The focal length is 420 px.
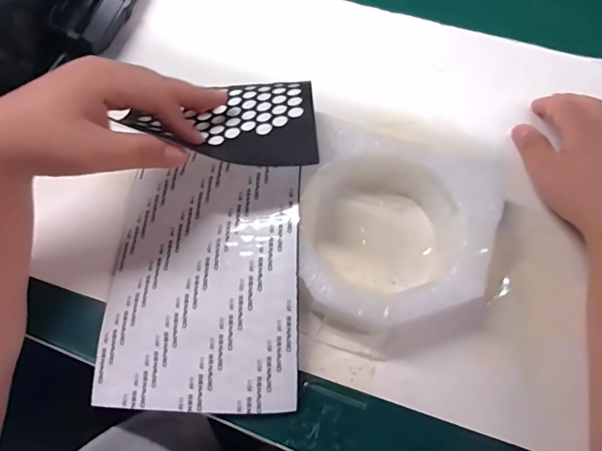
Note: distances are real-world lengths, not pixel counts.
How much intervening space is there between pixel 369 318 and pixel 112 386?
0.561ft

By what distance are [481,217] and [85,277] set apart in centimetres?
28.1

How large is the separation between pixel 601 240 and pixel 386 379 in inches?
6.83

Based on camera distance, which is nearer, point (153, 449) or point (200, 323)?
point (200, 323)

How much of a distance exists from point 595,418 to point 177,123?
12.37 inches

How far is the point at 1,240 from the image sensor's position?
23.6 cm

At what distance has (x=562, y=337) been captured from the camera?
0.296 m

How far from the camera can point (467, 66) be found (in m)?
0.391

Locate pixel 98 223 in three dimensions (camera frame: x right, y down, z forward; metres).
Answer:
(-0.156, -0.001, 0.312)

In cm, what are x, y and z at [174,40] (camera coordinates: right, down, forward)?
(-12.7, -18.5, 40.8)

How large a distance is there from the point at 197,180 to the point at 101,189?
83 millimetres

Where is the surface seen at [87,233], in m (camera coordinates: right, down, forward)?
(-0.162, 0.006, 0.306)

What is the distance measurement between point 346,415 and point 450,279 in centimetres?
11.0

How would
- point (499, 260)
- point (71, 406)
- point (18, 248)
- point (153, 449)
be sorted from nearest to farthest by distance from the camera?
point (18, 248), point (499, 260), point (153, 449), point (71, 406)

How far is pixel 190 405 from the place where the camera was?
25.7 centimetres

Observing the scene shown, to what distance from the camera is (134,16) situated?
1.286ft

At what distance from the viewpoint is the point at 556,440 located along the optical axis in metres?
0.273

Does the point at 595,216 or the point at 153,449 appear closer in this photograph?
the point at 595,216

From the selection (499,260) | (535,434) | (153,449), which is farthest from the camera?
(153,449)

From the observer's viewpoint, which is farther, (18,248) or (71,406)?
(71,406)

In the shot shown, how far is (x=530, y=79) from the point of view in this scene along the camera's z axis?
0.388m

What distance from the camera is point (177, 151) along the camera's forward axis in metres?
0.247

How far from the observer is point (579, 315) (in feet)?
0.977
